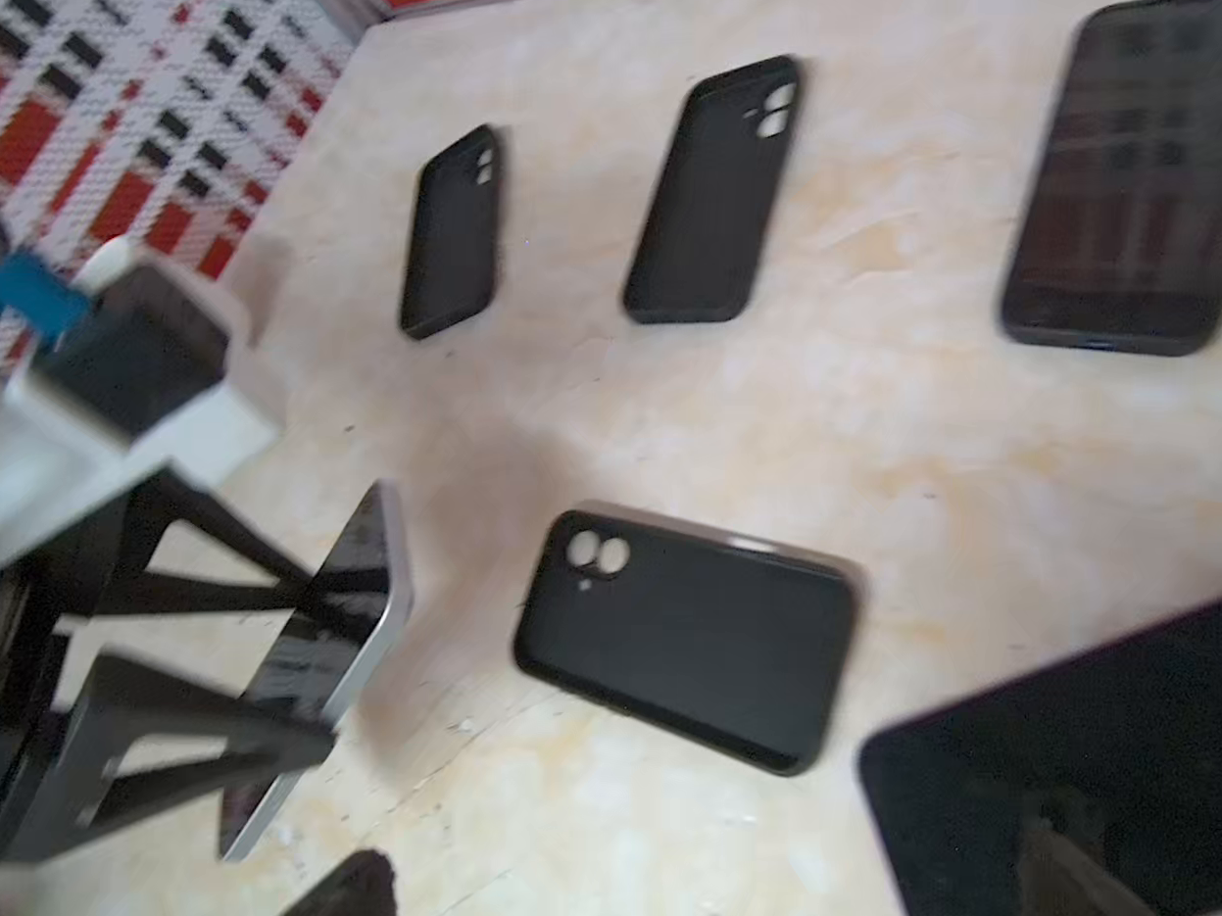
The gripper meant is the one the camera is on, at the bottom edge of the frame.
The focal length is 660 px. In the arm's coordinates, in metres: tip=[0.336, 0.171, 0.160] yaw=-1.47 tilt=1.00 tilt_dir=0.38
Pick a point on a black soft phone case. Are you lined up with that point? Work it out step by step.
Black soft phone case: pixel (704, 640)
Going straight down, the gripper lands at: (878, 890)
Offset right in the picture ≈ -0.059 m
Offset up in the picture ≈ 0.085 m
Picture right, in the arm's axes = (cos(yaw), sin(yaw)) = (cos(-1.47), sin(-1.47)) = (0.101, -0.995)
Picture up, in the arm's axes = (-sin(yaw), cos(yaw)) = (0.995, 0.101)
Move = offset right * picture right + offset up * picture up = -0.059 * (0.101, -0.995) + 0.085 * (0.995, 0.101) = (0.079, 0.067) m
Goal = tip + move = (0.336, 0.171) + (0.079, 0.067) = (0.415, 0.238) m
Distance to move = sqrt(0.079^2 + 0.067^2) = 0.104 m
Lined up (within 0.02 m)? 0.104 >= 0.02, so no
